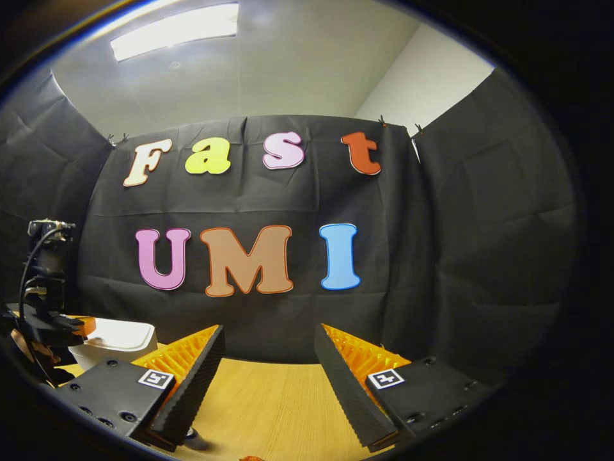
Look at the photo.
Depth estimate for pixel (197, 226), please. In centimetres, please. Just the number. 75.6
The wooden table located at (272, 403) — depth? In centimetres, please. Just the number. 38.1
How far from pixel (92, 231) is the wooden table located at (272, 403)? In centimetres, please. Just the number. 112.5
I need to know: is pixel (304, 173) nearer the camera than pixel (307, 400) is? nope
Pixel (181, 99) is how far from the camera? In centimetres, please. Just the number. 145.0
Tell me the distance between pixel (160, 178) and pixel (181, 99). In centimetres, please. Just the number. 149.4
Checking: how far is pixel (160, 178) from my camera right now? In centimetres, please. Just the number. 78.9
